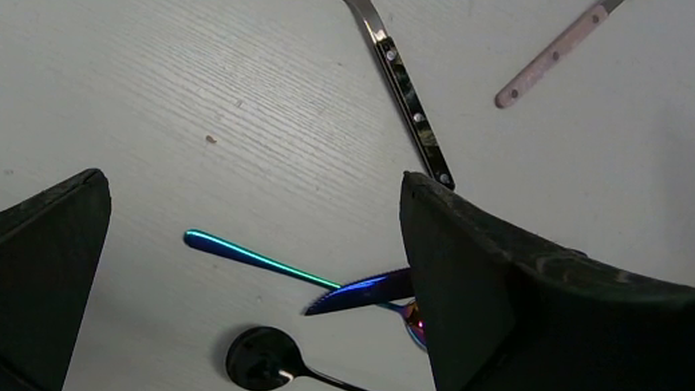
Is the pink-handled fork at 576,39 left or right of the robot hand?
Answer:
Right
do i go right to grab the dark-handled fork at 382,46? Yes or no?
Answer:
Yes
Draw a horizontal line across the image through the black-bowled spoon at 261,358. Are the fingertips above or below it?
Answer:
Above
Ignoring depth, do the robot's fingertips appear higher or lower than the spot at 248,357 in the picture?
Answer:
Higher
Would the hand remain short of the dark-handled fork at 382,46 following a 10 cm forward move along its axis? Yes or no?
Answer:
Yes
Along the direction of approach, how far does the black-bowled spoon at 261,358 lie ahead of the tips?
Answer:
0.9 cm
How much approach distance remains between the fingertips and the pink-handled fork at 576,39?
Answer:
22.1 cm
